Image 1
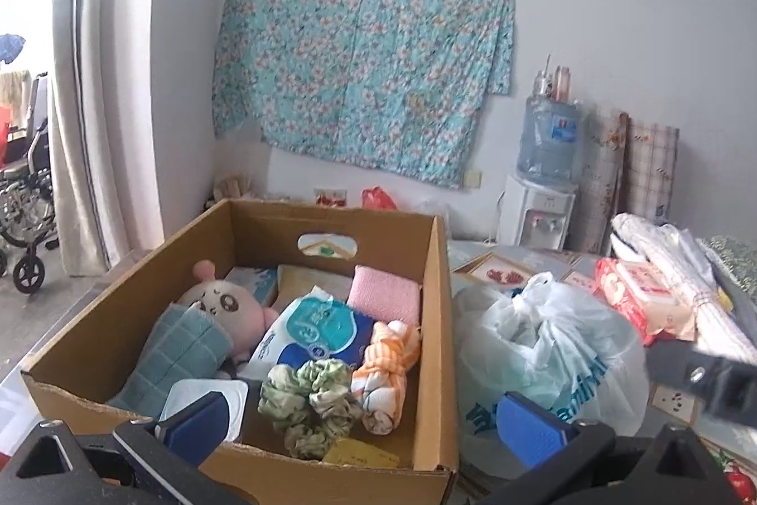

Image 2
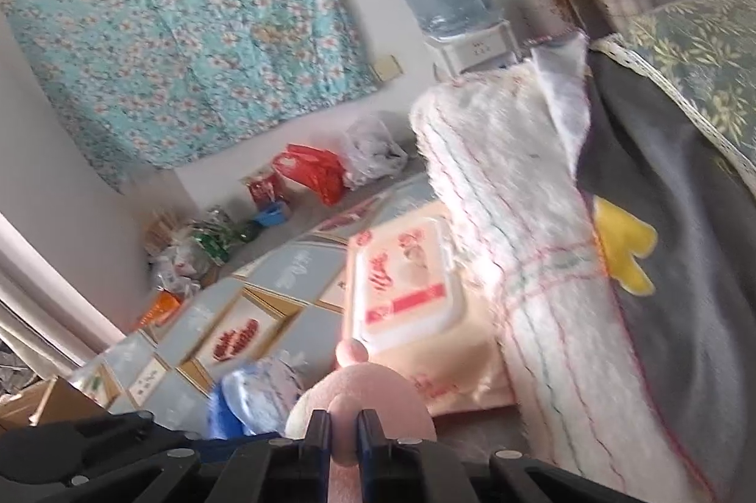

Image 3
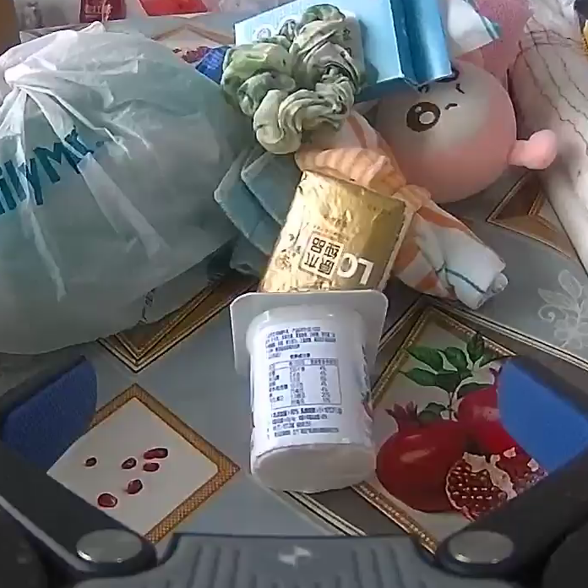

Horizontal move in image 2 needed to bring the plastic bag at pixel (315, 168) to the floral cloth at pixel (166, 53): left.
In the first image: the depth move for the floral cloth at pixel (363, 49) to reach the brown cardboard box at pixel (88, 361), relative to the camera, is closer
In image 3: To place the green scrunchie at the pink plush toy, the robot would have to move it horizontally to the right in the image.
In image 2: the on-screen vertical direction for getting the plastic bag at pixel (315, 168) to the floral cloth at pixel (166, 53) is up
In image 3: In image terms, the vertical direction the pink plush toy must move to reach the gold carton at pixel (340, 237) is down.
